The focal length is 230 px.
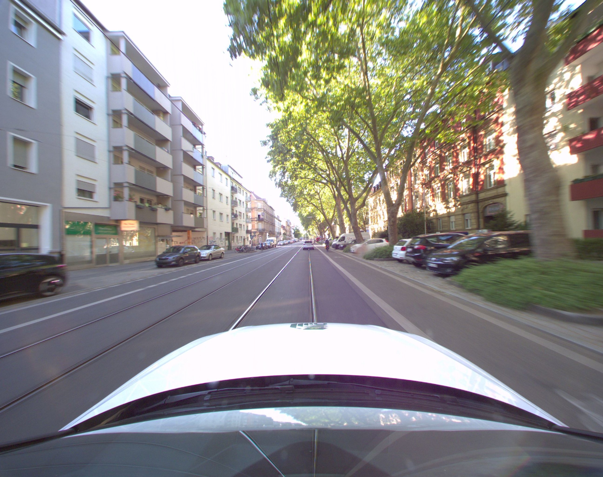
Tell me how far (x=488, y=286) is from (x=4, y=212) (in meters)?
23.4

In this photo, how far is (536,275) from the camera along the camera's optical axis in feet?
17.1

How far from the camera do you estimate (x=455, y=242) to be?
9378 millimetres

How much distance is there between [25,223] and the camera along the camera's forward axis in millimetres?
13083

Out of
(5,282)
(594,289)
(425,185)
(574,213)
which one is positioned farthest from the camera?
(425,185)

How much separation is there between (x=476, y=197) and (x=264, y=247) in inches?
1348

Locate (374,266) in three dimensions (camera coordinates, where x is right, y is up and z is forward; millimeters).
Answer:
(3881, -1643, 12761)

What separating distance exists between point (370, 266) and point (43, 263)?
13590 millimetres

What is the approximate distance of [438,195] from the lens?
29.2 meters

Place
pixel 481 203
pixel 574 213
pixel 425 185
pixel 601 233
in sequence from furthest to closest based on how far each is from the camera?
pixel 425 185 > pixel 481 203 > pixel 574 213 > pixel 601 233

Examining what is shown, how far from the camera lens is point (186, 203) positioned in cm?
2719

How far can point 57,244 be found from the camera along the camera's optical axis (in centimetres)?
1342

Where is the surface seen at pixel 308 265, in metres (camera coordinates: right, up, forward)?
(0.14, -1.64, 13.04)

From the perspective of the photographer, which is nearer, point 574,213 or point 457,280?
point 457,280

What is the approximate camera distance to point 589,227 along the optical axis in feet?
45.3

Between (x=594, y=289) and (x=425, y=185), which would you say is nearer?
(x=594, y=289)

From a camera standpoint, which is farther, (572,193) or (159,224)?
(159,224)

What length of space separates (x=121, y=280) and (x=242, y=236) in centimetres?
4172

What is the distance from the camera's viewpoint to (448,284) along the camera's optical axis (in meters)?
7.31

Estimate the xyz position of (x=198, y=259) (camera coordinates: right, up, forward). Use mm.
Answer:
(-8762, -1797, 18381)

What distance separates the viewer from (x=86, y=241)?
15481 mm

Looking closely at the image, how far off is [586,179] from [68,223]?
31282 millimetres

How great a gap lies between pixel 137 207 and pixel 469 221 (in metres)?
31.1
